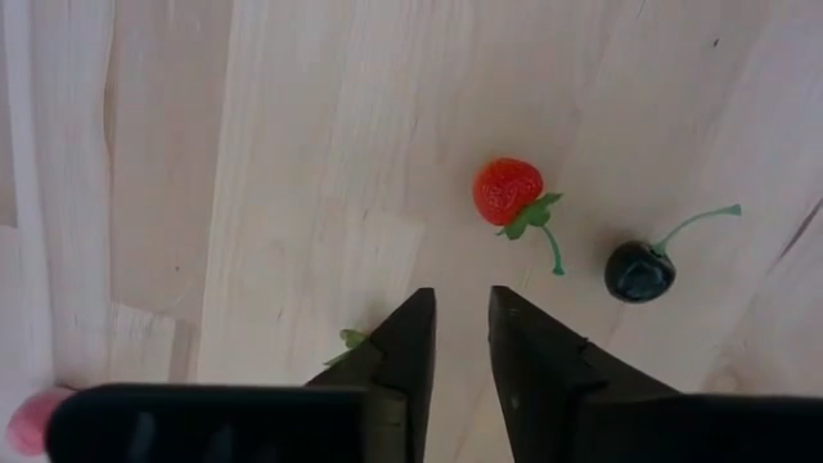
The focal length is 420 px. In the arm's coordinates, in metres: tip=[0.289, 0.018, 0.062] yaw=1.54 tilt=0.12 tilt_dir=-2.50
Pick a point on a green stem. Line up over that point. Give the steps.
Green stem: at (727, 211)
Going straight down, the gripper lands at: (452, 240)
Gap right in the picture ≈ 0.109 m
Gap up in the picture ≈ 0.014 m
Picture right, in the arm's axes = (cos(yaw), sin(yaw)) = (cos(1.54), sin(1.54)) = (0.031, 1.000)
Picture up, in the arm's axes = (-sin(yaw), cos(yaw)) = (-1.000, 0.031)
Move = gap right * picture right + gap up * picture up = 0.109 * (0.031, 1.000) + 0.014 * (-1.000, 0.031) = (-0.011, 0.109) m
Goal = tip + move = (0.289, 0.018) + (-0.011, 0.109) = (0.278, 0.127) m
Length of the move = sqrt((-0.011)^2 + 0.109^2) = 0.110 m
Lined up before moving (within 0.02 m)? 0.110 >= 0.02, so no
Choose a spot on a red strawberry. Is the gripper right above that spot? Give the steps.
Red strawberry: at (512, 207)
Going straight down, the gripper lands at: (452, 240)
Gap right in the picture ≈ 0.022 m
Gap up in the picture ≈ 0.017 m
Picture right, in the arm's axes = (cos(yaw), sin(yaw)) = (cos(1.54), sin(1.54)) = (0.031, 1.000)
Picture up, in the arm's axes = (-sin(yaw), cos(yaw)) = (-1.000, 0.031)
Move = gap right * picture right + gap up * picture up = 0.022 * (0.031, 1.000) + 0.017 * (-1.000, 0.031) = (-0.016, 0.023) m
Goal = tip + move = (0.289, 0.018) + (-0.016, 0.023) = (0.273, 0.041) m
Length of the move = sqrt((-0.016)^2 + 0.023^2) = 0.028 m
Lined up (within 0.02 m)? 0.028 >= 0.02, so no
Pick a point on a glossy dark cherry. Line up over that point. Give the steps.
Glossy dark cherry: at (641, 272)
Going straight down, the gripper lands at: (452, 240)
Gap right in the picture ≈ 0.071 m
Gap up in the picture ≈ -0.007 m
Picture right, in the arm's axes = (cos(yaw), sin(yaw)) = (cos(1.54), sin(1.54)) = (0.031, 1.000)
Picture up, in the arm's axes = (-sin(yaw), cos(yaw)) = (-1.000, 0.031)
Move = gap right * picture right + gap up * picture up = 0.071 * (0.031, 1.000) + (-0.007) * (-1.000, 0.031) = (0.009, 0.071) m
Goal = tip + move = (0.289, 0.018) + (0.009, 0.071) = (0.298, 0.089) m
Length of the move = sqrt(0.009^2 + 0.071^2) = 0.072 m
Lined up before moving (within 0.02 m)? 0.072 >= 0.02, so no
